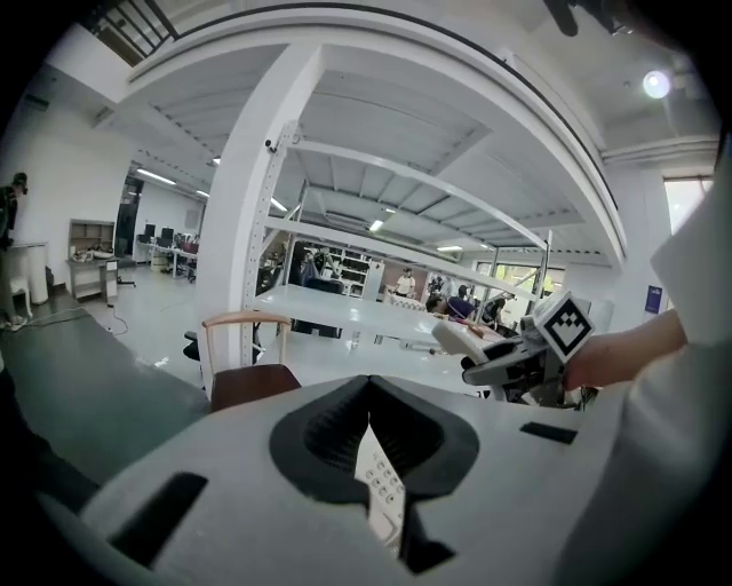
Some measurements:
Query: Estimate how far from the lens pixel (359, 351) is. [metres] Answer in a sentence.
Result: Along the camera's viewing axis, pixel (359, 351) is 1.38m out.
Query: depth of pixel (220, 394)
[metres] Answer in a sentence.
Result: The range from the camera to pixel (220, 394) is 0.52m.
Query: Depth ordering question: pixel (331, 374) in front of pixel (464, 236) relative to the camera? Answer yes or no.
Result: yes
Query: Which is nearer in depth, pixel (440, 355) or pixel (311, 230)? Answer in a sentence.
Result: Weighing pixel (440, 355) against pixel (311, 230) for camera distance, the nearer is pixel (311, 230).
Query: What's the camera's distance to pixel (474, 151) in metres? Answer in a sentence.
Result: The distance between the lens and pixel (474, 151) is 1.25m.
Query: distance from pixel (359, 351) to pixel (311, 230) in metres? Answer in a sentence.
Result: Going straight from pixel (359, 351) to pixel (311, 230) covers 1.02m.
